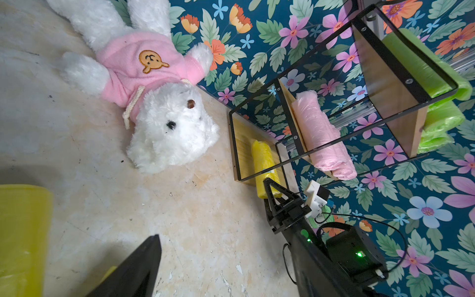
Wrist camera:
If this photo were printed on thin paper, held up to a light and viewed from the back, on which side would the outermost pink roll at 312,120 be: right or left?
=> left
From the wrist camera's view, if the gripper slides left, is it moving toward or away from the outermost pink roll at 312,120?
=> away from
